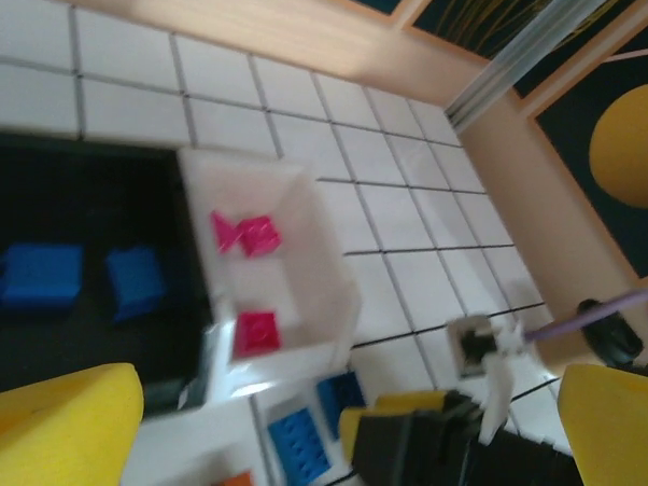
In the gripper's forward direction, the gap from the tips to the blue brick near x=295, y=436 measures 5.7 inches.
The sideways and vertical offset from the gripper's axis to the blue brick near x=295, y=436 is 1.5 inches left and 8.1 inches down.
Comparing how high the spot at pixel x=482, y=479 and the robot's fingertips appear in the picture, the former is lower.
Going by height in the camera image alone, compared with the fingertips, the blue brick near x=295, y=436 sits lower.
